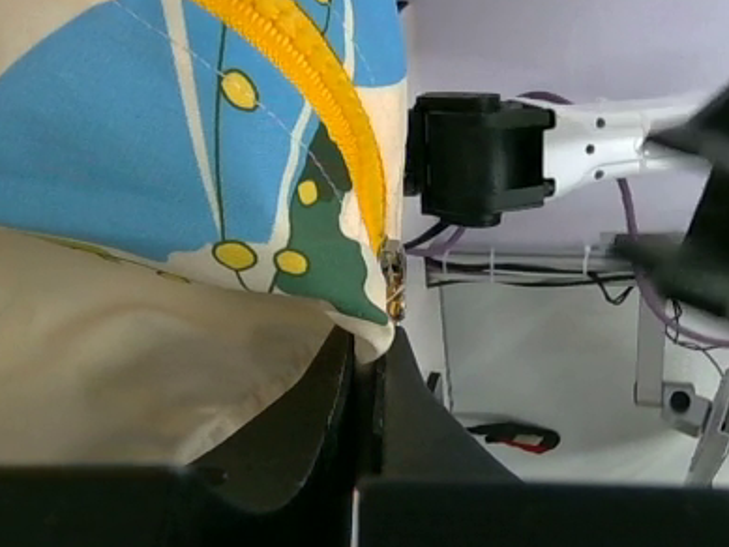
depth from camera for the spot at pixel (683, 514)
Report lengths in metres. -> 0.032m.
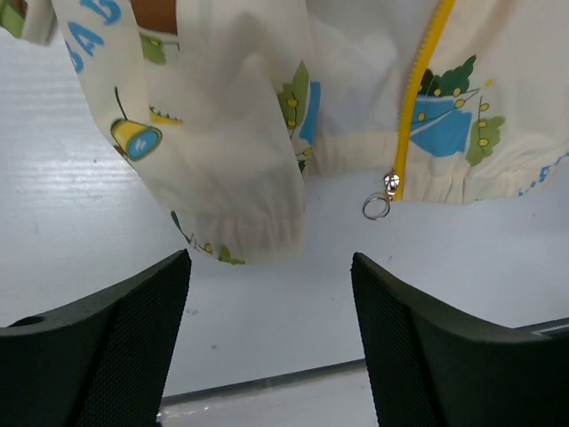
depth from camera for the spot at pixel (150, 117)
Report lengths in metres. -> 0.170m.
